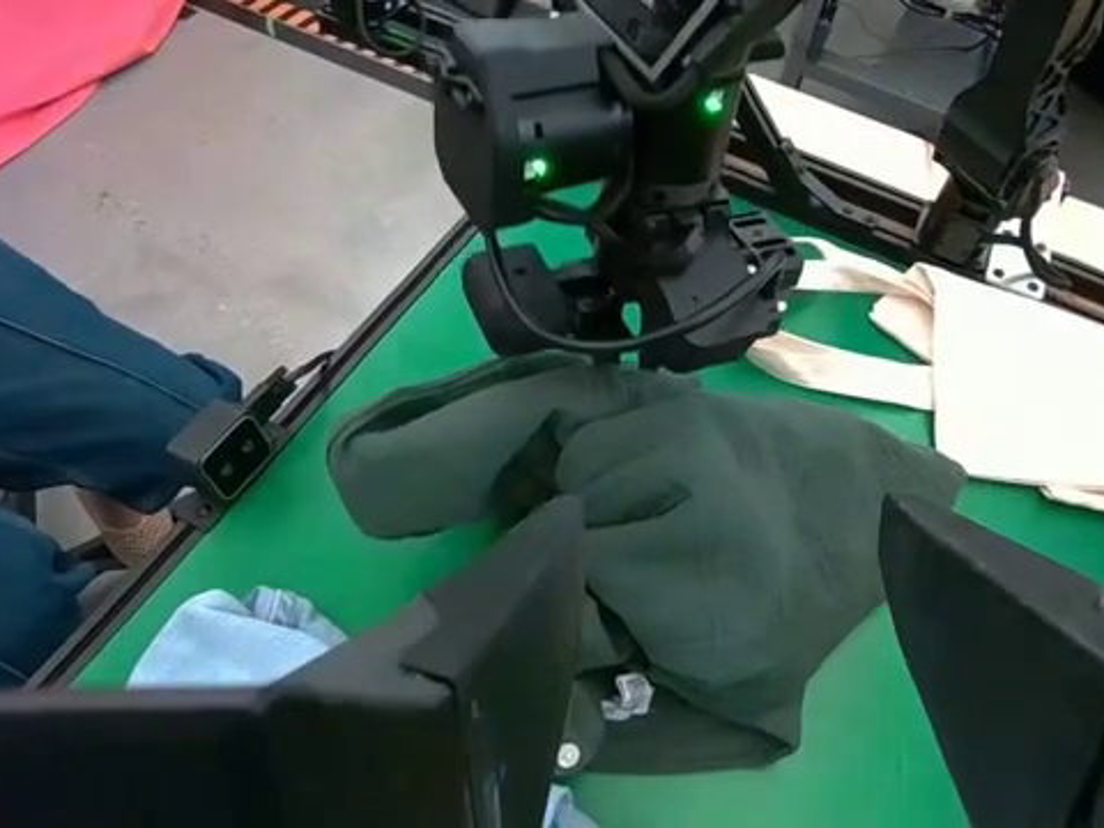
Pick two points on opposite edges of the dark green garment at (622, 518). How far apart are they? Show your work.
Physical size ≈ 26.5 cm
Edge pixels: (416, 386), (828, 650)
Size in pixels = √((828 − 416)² + (650 − 386)²) = 489 px
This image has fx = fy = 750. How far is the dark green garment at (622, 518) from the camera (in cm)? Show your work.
Distance = focal length × physical size ÷ size in pixels = 750 × 26.5 ÷ 489 = 40.6 cm
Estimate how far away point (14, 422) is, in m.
0.693
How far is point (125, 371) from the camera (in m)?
0.727
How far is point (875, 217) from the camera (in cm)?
65.8
